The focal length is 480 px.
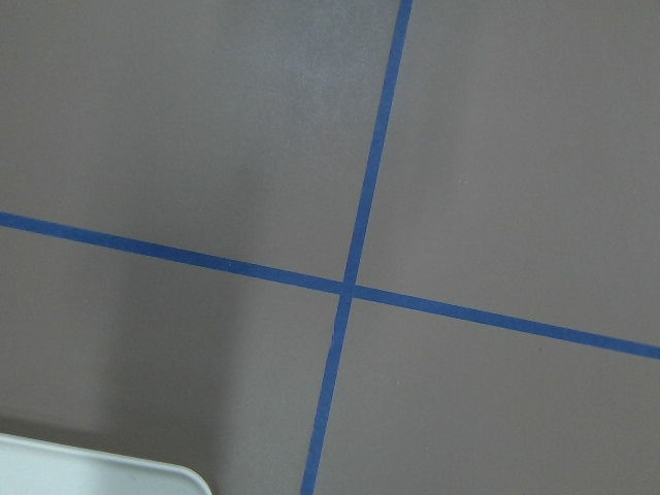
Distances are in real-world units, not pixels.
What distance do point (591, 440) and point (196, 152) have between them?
398 millimetres

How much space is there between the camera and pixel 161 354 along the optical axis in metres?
0.361

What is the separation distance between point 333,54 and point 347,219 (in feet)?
0.445

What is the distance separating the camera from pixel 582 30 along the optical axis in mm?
412

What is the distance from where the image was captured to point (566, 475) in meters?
0.388

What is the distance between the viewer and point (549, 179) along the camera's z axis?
0.401 meters

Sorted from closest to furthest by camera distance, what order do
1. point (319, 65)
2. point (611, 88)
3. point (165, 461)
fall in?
point (165, 461) < point (319, 65) < point (611, 88)

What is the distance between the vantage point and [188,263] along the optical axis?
1.205 ft

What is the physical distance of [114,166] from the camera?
14.38 inches

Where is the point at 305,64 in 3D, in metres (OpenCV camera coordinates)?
(-0.020, -0.147, 0.385)

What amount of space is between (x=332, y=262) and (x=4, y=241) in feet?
0.810

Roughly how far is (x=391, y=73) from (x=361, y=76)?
0.025 m

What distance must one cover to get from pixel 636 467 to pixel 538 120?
11.92 inches

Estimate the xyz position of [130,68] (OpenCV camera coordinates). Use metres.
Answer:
(-0.156, -0.138, 0.371)

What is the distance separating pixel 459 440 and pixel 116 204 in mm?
327

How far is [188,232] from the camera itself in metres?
0.368

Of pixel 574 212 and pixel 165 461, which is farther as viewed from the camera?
pixel 574 212

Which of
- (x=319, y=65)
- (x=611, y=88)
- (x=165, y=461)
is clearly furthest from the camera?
(x=611, y=88)

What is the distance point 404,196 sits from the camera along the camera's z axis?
38.8cm

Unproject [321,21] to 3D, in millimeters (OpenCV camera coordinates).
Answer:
(-7, -184, 389)

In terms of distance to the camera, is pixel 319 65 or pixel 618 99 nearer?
pixel 319 65

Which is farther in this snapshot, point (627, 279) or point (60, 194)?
point (627, 279)

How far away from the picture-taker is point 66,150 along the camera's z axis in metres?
0.362
